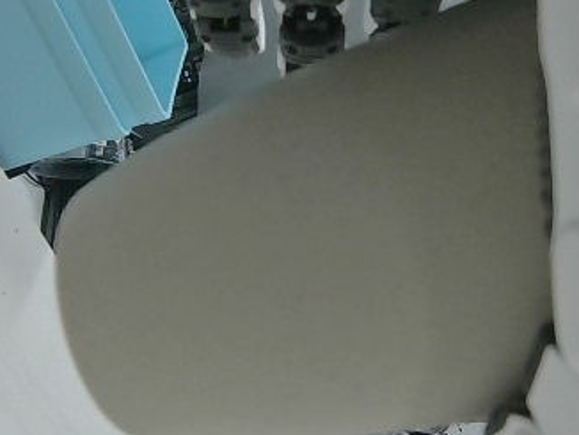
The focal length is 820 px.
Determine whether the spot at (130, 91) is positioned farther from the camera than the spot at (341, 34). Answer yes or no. Yes
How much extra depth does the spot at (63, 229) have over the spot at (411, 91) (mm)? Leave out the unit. 32
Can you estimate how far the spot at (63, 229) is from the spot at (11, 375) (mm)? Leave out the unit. 378
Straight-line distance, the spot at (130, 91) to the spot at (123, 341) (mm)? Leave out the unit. 443
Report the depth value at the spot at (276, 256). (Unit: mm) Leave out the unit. 116
